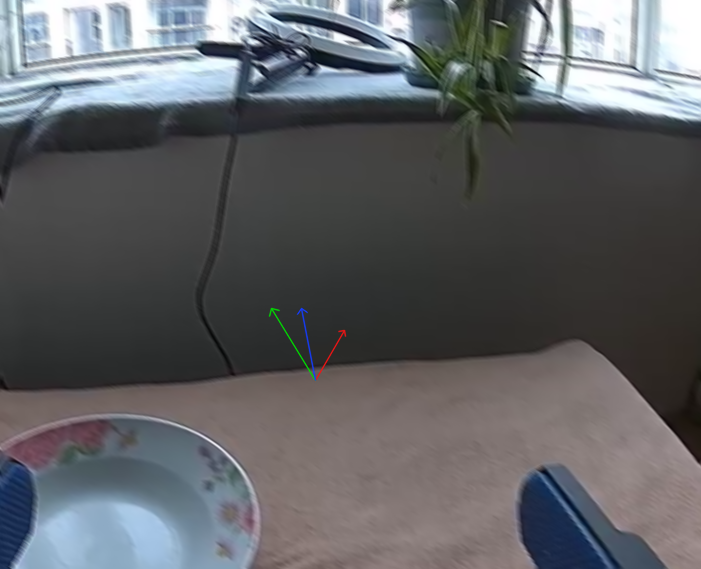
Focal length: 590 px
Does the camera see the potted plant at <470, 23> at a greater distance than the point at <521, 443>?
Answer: yes
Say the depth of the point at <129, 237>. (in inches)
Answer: About 20 in from the camera.
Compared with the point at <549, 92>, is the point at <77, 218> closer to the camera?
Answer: yes
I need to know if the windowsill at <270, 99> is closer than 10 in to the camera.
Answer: no
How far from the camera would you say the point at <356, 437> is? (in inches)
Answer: Looks like 15 in.
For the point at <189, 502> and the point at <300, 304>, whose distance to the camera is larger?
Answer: Farther: the point at <300, 304>
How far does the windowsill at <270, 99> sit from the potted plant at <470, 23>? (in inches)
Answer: 8 in
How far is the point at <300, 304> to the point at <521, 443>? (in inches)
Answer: Roughly 11 in in a straight line.
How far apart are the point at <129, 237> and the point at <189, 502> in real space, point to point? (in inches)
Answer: Looks like 12 in.
